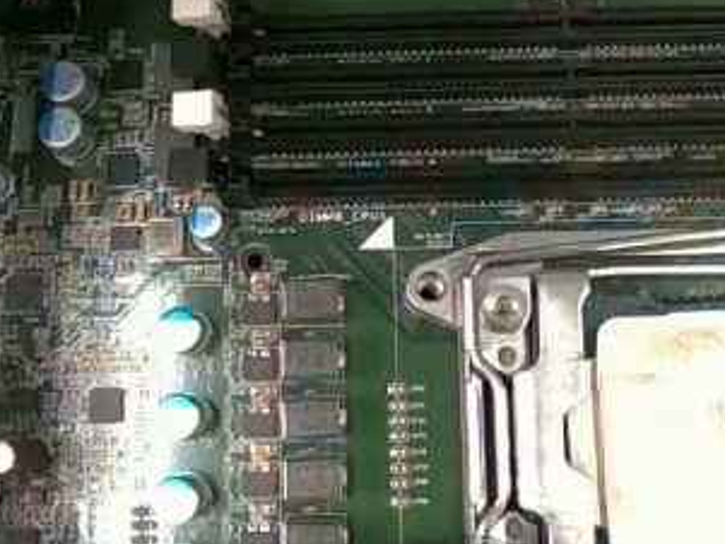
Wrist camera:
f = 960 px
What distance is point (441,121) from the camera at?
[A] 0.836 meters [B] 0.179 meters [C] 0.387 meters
[B] 0.179 meters
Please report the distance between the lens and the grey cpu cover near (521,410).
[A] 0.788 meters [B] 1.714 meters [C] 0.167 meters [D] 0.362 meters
[C] 0.167 meters
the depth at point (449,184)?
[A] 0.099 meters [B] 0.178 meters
[B] 0.178 meters
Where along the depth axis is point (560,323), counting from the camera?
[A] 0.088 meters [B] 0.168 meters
[B] 0.168 meters
